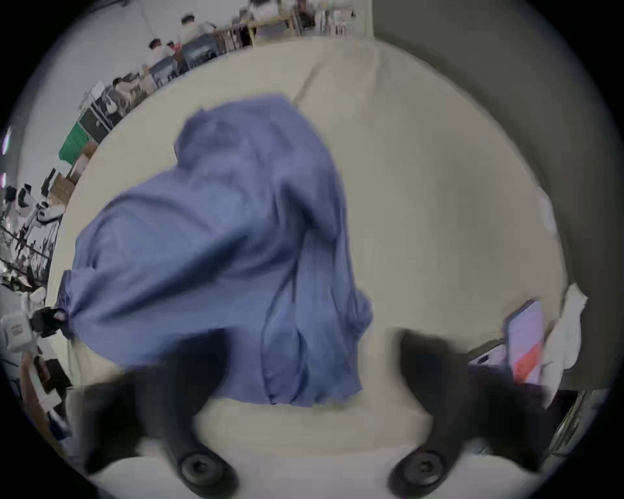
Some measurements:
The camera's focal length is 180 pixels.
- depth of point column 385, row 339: 13.0 centimetres
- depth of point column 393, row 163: 17.5 centimetres
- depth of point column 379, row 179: 17.0 centimetres
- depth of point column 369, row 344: 13.1 centimetres
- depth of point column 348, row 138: 19.1 centimetres
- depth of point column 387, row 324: 13.2 centimetres
